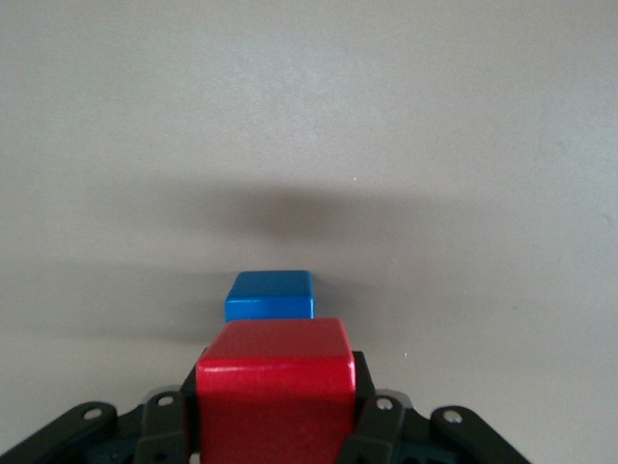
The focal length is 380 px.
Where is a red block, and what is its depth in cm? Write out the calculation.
Pixel: (277, 389)
Endpoints: (197, 391), (354, 391)
Span in pixels = 354 − 197 = 157 px
True span ≈ 4.9 cm
Depth = focal length × true span / span in pixels = 380 × 4.9 / 157 = 11.9 cm
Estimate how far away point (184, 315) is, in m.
0.26
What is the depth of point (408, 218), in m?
0.25
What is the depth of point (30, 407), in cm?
26.7
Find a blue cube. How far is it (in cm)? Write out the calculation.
Pixel: (261, 294)
Endpoints: (227, 296), (312, 293)
Span in pixels = √((312 − 227)² + (296 − 293)²) = 85 px
True span ≈ 4.8 cm
Depth = focal length × true span / span in pixels = 380 × 4.8 / 85 = 21.5 cm
